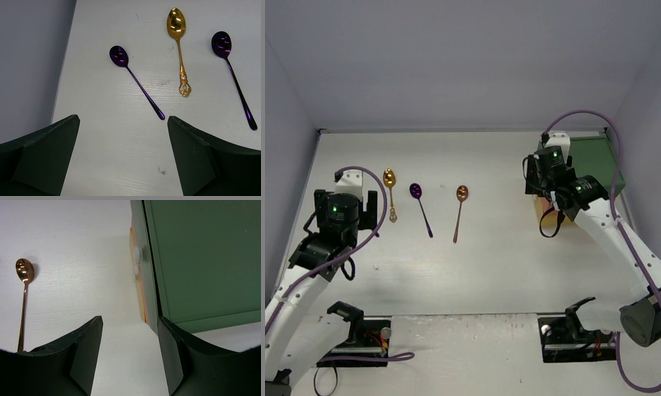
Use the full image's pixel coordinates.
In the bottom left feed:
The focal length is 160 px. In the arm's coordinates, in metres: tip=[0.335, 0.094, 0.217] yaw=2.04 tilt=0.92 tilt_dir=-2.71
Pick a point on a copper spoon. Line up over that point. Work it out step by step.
Copper spoon: pixel (26, 275)
Spot straight below the gripper: (126, 313)
Gap right in the picture ≈ -0.215 m
Gap up in the picture ≈ 0.083 m
Picture right, in the arm's axes = (cos(yaw), sin(yaw)) = (cos(2.04), sin(2.04)) = (-0.452, 0.892)
Picture up, in the arm's axes = (-sin(yaw), cos(yaw)) = (-0.892, -0.452)
Move = gap right × picture right + gap up × picture up = -0.215 × (-0.452, 0.892) + 0.083 × (-0.892, -0.452) = (0.023, -0.229) m
New position = tip + move = (0.335, 0.094) + (0.023, -0.229) = (0.358, -0.135) m
Distance to move = √(0.023² + (-0.229)²) = 0.230 m
Lined up before moving (within 0.02 m)? 0.230 ≥ 0.02, so no
